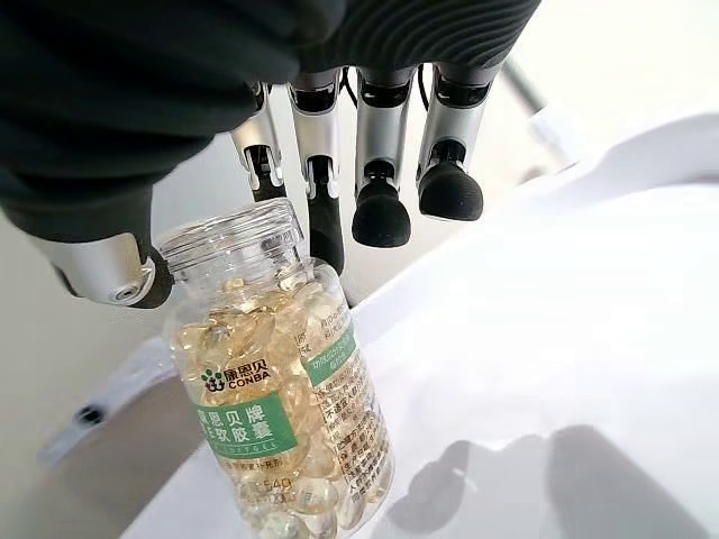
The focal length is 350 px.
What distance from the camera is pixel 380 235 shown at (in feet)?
0.408

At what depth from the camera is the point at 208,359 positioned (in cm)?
9.8

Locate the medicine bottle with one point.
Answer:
(282, 383)

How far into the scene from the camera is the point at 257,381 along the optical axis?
0.098 metres

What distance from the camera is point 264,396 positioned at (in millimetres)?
99

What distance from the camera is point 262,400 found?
99 mm
